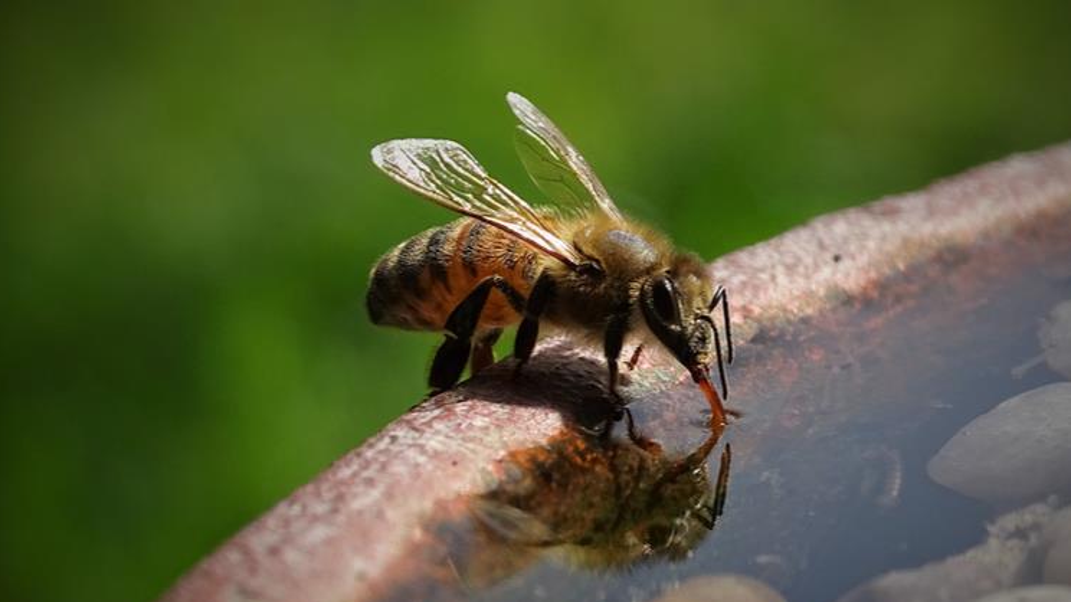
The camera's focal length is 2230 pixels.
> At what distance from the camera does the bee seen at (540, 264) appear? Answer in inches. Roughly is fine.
3 in
